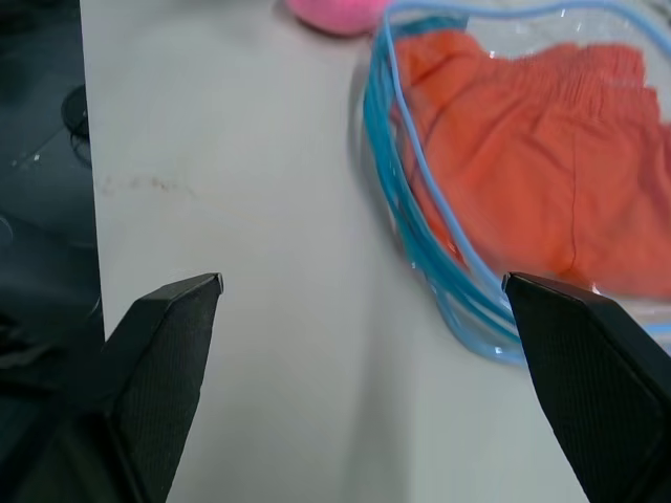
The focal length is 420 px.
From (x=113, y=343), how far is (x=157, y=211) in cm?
17.2

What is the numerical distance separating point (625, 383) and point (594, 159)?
231mm

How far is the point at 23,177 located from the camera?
87.8 cm

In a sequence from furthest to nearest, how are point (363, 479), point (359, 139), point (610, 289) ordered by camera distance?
1. point (359, 139)
2. point (610, 289)
3. point (363, 479)

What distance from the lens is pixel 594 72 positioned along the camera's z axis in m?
0.294

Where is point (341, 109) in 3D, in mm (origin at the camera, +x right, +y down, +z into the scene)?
(8, -98, 286)

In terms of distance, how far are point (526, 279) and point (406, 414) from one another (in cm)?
9.8

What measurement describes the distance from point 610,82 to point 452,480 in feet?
0.948

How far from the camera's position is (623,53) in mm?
302

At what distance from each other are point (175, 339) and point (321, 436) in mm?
105

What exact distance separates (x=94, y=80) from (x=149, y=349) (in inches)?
11.38

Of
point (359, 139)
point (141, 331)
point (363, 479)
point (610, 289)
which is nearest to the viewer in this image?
point (141, 331)

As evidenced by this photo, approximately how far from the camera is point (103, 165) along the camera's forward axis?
0.237m

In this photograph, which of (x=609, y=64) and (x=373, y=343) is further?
(x=609, y=64)

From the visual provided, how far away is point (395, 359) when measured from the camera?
18.4 centimetres

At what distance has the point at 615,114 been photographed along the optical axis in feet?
0.891

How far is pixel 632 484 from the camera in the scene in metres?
0.061

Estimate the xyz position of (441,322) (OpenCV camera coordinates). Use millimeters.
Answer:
(53, 34, 197)

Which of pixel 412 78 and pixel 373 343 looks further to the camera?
pixel 412 78

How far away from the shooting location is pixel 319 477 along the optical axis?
5.91 inches

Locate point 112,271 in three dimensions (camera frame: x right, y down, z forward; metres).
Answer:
(-0.103, 0.010, 0.196)

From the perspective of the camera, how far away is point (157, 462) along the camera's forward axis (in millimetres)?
65

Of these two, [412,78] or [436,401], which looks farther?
[412,78]
